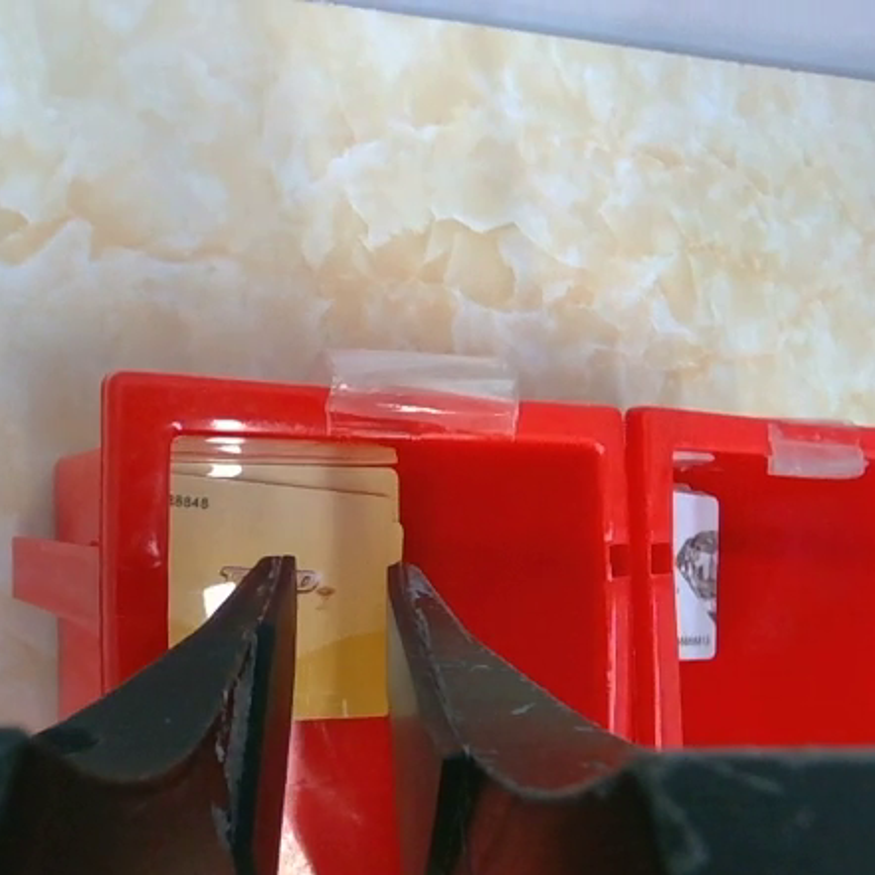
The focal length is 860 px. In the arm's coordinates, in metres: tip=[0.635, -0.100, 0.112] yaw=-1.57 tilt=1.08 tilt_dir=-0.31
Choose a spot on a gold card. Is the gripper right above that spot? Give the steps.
Gold card: pixel (242, 523)
Spot straight below the gripper: (175, 586)
Error right in the picture ≈ 0.010 m
Error up in the picture ≈ 0.015 m
Picture right, in the arm's axes = (cos(yaw), sin(yaw)) = (cos(-1.57), sin(-1.57)) = (0.001, -1.000)
Picture up, in the arm's axes = (-sin(yaw), cos(yaw)) = (1.000, 0.001)
Move = error right * picture right + error up * picture up = 0.010 * (0.001, -1.000) + 0.015 * (1.000, 0.001) = (0.015, -0.010) m
New position = tip + move = (0.635, -0.100) + (0.015, -0.010) = (0.650, -0.110) m
Distance to move = sqrt(0.015^2 + (-0.010)^2) = 0.018 m
Lined up (within 0.02 m)? 0.018 < 0.02, so yes
